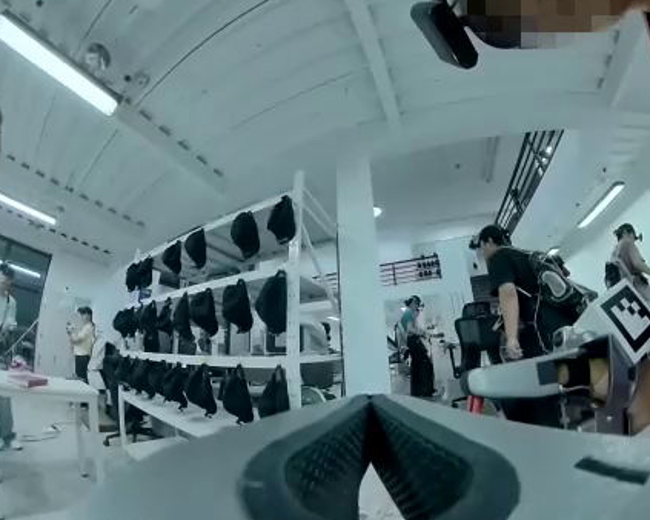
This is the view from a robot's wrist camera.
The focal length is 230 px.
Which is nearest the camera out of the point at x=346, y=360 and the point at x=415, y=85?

The point at x=346, y=360

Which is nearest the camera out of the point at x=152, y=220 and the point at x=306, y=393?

The point at x=306, y=393

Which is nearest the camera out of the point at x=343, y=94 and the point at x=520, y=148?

The point at x=343, y=94

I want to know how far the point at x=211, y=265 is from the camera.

2.07 meters

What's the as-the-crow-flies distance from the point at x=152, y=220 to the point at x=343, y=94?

3.21 meters

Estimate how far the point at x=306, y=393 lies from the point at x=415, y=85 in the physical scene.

2.30 meters

